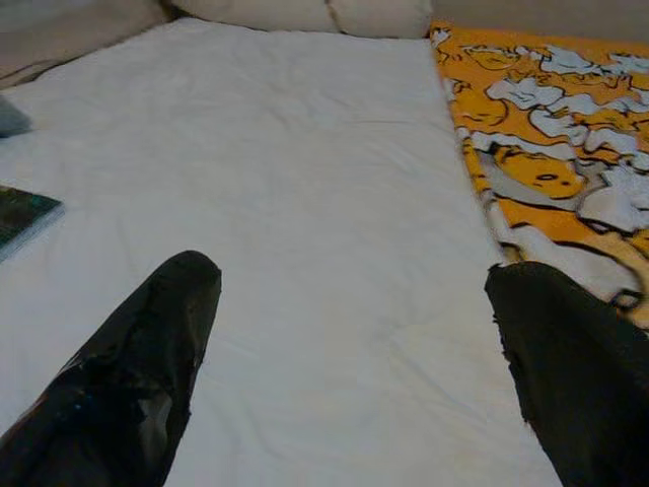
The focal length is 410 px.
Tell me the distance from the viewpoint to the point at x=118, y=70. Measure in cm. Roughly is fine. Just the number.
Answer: 73
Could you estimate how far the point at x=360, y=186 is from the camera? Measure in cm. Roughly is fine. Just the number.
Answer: 49
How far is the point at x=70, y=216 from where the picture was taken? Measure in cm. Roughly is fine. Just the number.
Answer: 41
